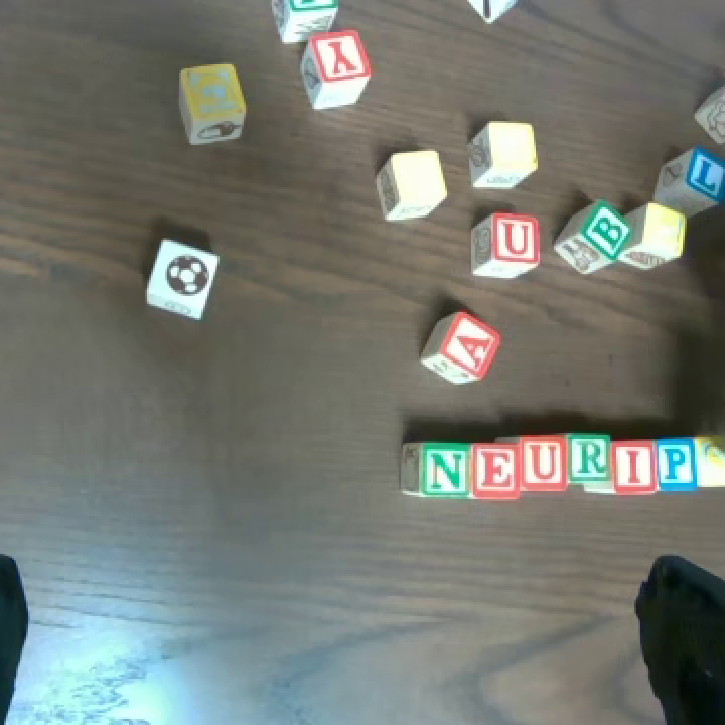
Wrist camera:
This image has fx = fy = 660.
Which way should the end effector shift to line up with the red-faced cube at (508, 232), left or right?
Right.
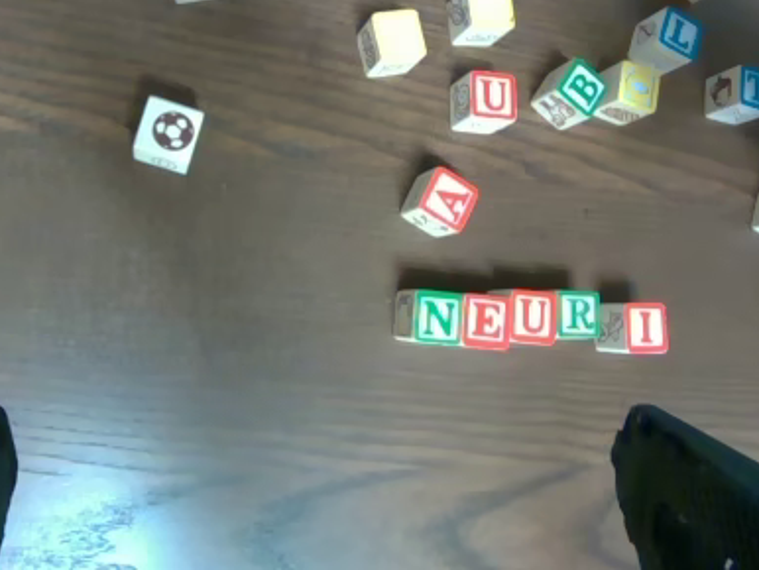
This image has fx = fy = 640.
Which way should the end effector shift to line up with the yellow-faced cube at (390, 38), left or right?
Right.
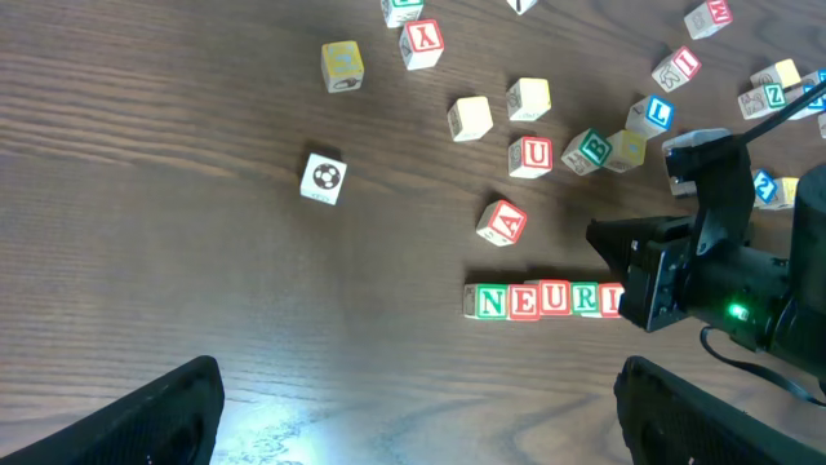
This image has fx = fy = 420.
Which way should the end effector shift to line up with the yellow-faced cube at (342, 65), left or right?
Left.
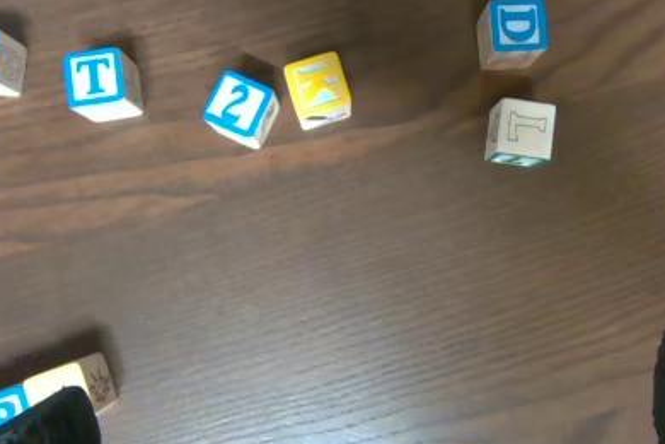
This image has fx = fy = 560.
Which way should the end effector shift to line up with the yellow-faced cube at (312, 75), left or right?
Left.
